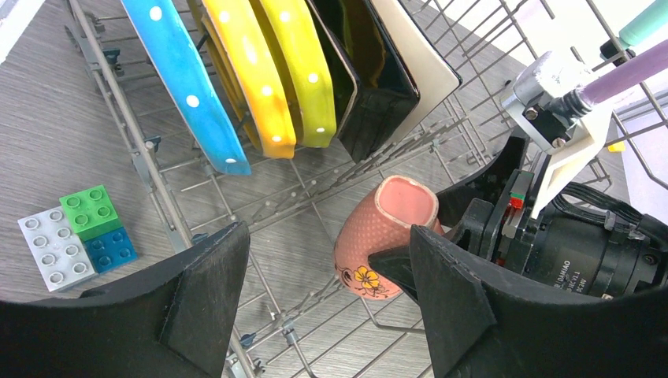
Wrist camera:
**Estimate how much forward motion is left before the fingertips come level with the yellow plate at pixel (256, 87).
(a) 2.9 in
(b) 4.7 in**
b

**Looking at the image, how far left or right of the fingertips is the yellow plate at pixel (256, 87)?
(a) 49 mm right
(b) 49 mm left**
b

